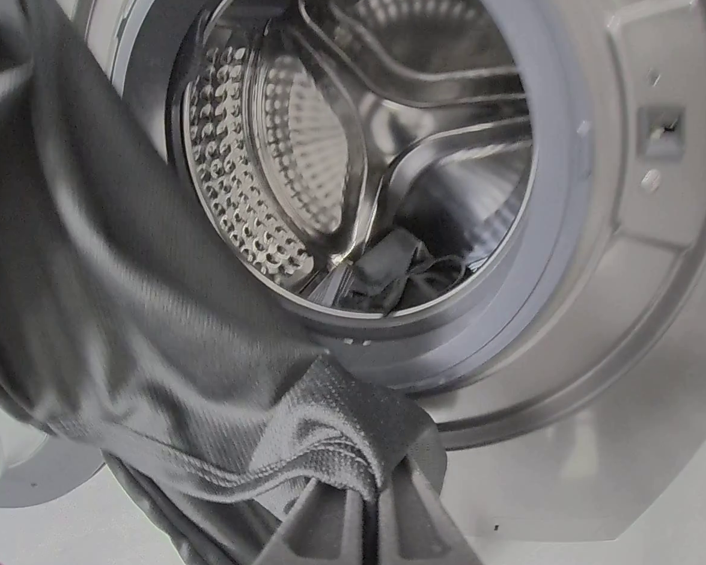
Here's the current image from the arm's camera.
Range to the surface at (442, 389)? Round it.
Approximately 20 cm
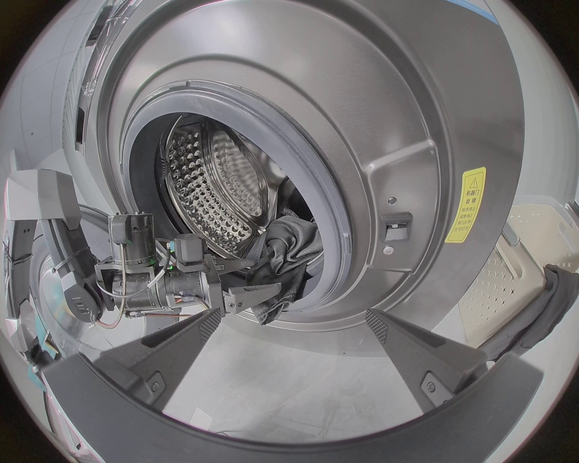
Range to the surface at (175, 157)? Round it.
Approximately 32 cm
